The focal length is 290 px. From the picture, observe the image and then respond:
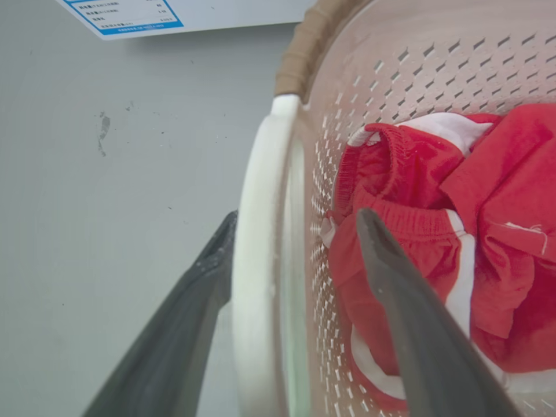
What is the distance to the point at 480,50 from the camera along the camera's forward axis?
0.428 feet

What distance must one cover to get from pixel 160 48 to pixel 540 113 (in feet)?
1.016

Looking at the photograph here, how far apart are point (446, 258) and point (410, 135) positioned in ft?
0.280

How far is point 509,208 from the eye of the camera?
0.166 meters

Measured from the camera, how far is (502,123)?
173mm

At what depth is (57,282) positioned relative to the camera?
10.50 inches

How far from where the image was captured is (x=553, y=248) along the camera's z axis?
0.156 meters

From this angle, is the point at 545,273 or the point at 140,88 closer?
the point at 545,273

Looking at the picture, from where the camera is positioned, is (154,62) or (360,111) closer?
(360,111)

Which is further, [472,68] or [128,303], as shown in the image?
[128,303]

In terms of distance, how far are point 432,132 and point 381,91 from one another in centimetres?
6.0

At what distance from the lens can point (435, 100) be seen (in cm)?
17.2

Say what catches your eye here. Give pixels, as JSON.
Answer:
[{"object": "blue-edged label", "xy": [126, 14]}]

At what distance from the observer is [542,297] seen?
164 millimetres

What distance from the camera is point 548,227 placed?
159 millimetres

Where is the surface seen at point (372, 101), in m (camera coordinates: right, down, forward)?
(0.057, -0.065, 0.164)

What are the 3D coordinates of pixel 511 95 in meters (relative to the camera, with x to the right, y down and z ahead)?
(0.155, -0.075, 0.166)

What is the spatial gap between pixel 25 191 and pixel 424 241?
1.128 feet
